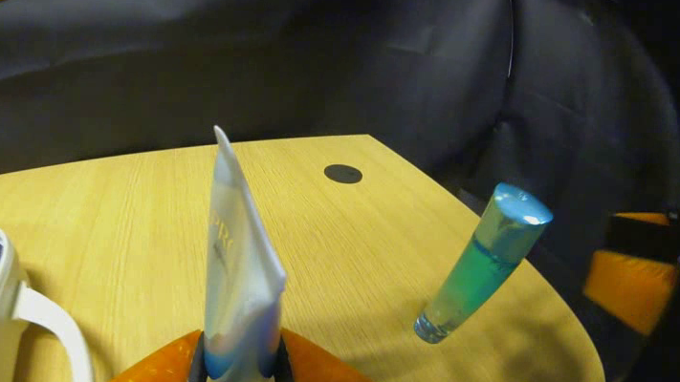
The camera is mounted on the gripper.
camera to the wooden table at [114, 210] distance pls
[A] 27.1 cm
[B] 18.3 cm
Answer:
[A] 27.1 cm
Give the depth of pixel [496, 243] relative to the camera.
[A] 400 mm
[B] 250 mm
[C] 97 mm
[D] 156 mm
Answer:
[D] 156 mm
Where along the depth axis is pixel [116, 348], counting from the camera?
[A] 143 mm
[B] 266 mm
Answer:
[A] 143 mm
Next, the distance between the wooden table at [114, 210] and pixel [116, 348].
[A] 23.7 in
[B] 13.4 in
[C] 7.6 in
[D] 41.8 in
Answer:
[C] 7.6 in
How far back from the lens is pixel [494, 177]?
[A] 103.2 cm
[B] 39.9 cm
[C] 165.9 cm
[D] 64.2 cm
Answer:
[D] 64.2 cm
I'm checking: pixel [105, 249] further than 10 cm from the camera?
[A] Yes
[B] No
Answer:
[A] Yes
